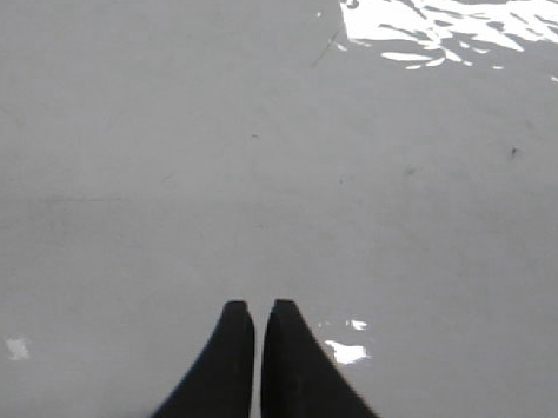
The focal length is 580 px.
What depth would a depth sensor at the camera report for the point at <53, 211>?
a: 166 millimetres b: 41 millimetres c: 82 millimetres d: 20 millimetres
a: 166 millimetres
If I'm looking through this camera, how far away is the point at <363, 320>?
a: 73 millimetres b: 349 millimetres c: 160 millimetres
c: 160 millimetres
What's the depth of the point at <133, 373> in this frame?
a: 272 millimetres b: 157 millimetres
b: 157 millimetres
